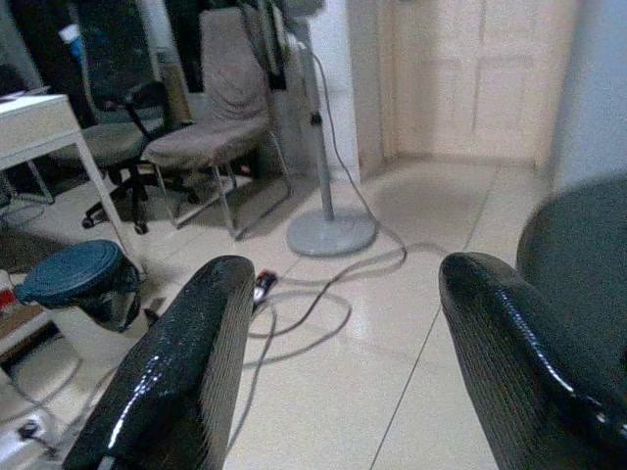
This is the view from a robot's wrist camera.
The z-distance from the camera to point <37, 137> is 1.061 meters.
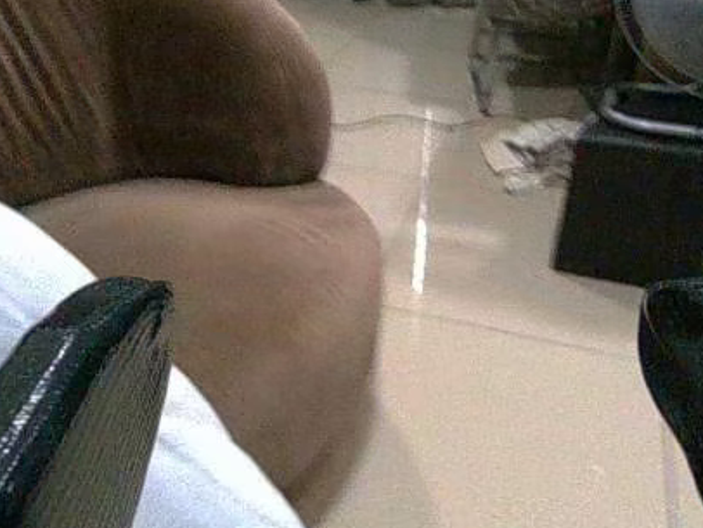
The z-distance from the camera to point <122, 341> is 0.081 meters.
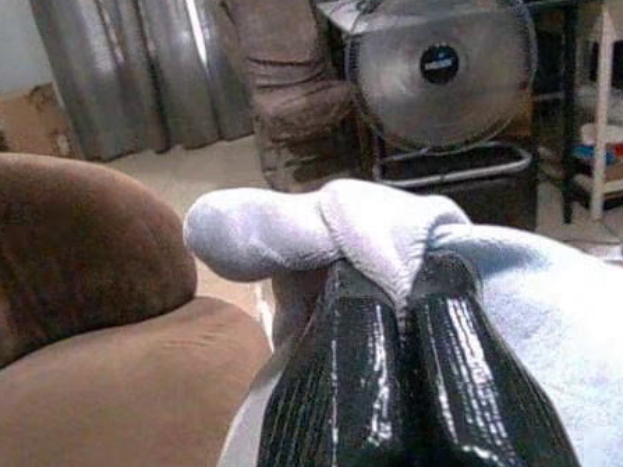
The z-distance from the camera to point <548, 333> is 0.103 meters.
